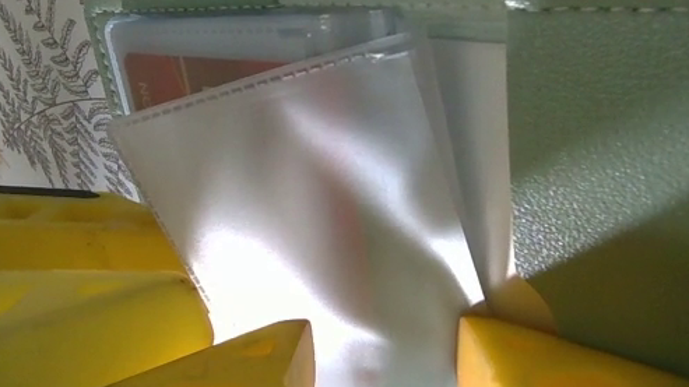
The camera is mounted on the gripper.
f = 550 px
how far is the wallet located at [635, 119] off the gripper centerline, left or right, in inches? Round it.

Right 1 in

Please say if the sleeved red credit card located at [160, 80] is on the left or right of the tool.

Left

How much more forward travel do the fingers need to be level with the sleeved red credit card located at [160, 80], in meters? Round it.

Approximately 0.04 m

